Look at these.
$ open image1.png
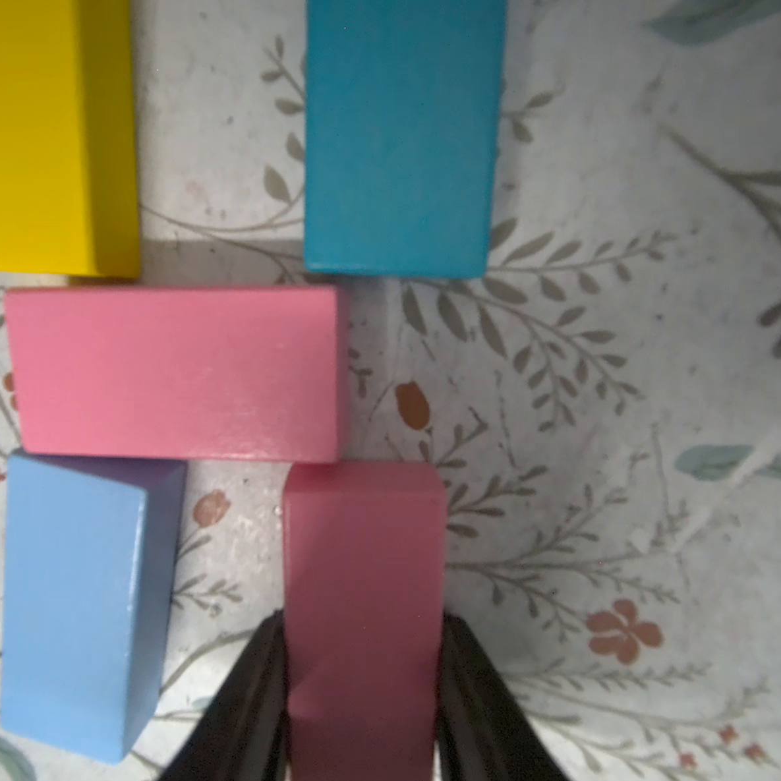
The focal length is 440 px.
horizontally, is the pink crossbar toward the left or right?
Left.

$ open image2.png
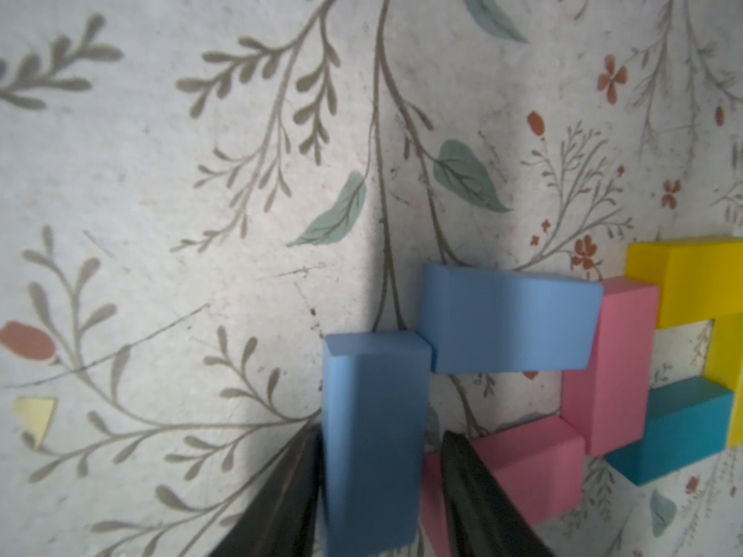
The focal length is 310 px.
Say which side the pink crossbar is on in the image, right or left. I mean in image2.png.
Right.

